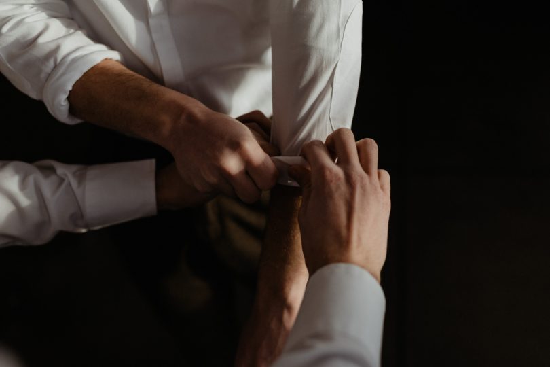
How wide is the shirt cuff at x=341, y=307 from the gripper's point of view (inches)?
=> approximately 3 inches
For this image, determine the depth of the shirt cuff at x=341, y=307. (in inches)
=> approximately 31 inches
